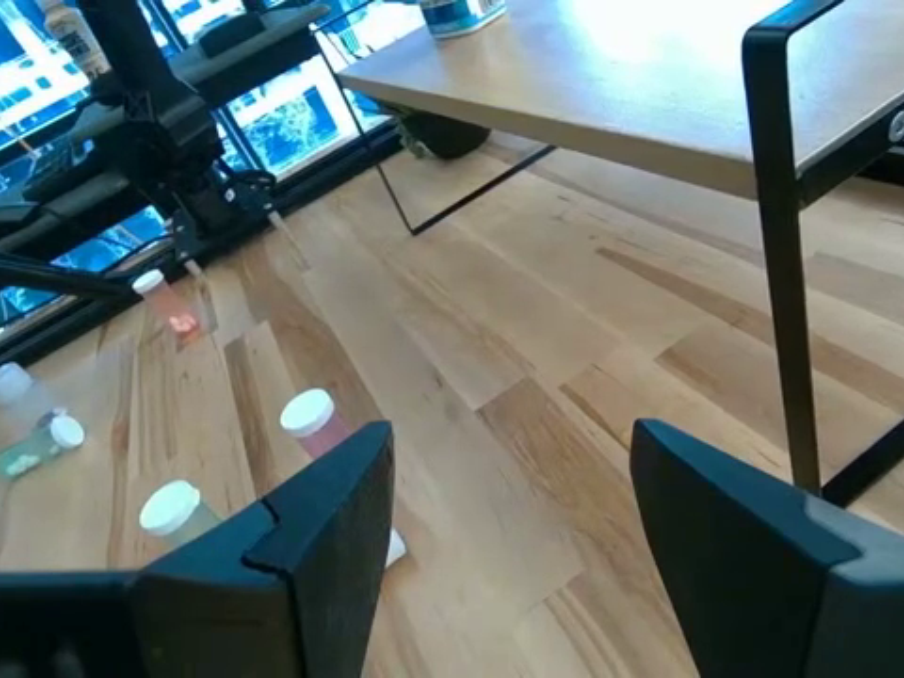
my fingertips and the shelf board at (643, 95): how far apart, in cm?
about 15.3cm
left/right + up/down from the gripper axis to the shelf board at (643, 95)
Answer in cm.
5.1cm to the right; 6.1cm up
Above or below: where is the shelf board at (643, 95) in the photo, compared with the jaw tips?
above
